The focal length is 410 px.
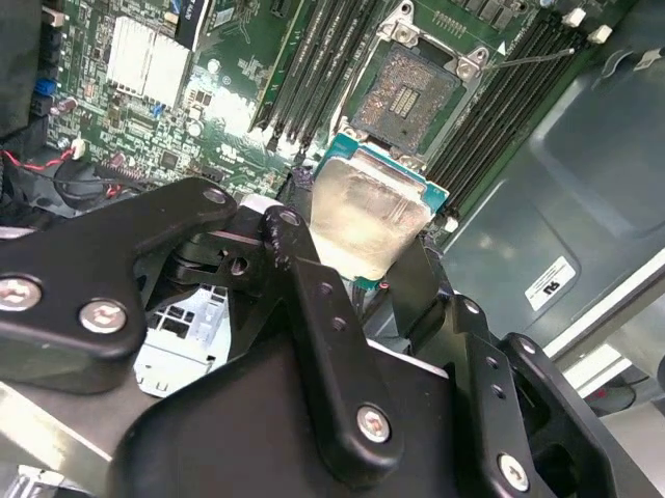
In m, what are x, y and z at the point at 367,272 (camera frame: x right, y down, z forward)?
(0.014, 0.010, 0.158)

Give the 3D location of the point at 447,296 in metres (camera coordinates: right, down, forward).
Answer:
(0.035, 0.015, 0.124)

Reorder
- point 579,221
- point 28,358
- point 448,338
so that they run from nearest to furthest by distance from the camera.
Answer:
point 28,358, point 448,338, point 579,221

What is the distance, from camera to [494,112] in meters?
0.275

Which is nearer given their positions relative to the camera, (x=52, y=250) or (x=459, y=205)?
(x=52, y=250)

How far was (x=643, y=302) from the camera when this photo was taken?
0.175 m

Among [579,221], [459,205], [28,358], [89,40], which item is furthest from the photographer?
[459,205]

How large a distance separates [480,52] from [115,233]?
0.255 meters

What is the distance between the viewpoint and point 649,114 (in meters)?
0.207

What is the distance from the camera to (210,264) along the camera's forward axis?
10.3cm

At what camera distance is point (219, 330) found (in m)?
0.288

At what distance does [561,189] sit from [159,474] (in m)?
0.256

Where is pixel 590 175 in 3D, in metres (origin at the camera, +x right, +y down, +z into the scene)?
(0.144, -0.040, 0.226)

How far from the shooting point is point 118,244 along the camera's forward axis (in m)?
0.074

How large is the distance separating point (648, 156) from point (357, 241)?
0.158 m

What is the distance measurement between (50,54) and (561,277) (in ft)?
1.081

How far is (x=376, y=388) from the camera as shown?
6.8 cm

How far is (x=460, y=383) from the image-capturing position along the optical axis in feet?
0.284

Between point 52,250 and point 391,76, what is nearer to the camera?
point 52,250

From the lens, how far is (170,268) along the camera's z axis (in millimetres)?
96

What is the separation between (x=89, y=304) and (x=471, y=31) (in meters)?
0.265

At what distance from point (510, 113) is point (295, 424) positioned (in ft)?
0.896

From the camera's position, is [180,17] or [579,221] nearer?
[180,17]
